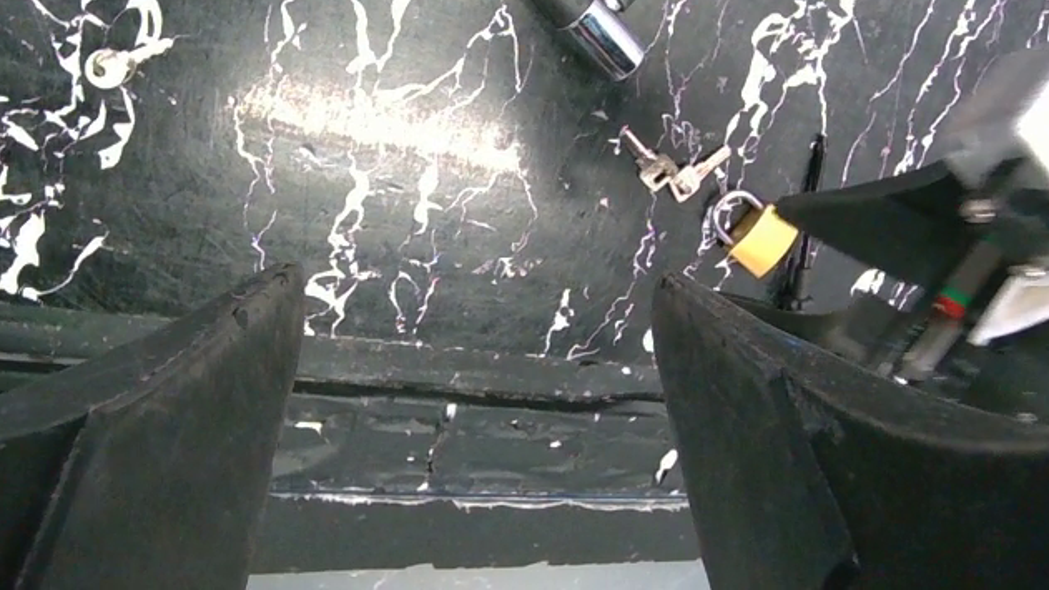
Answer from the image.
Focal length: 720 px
Once the photo is flipped left to right, which side of the frame holds the brass padlock, left or right? -> left
Which half, top or bottom, does the key near 687,181 occupy after the frame is given a three-quarter turn clockwise? -> top
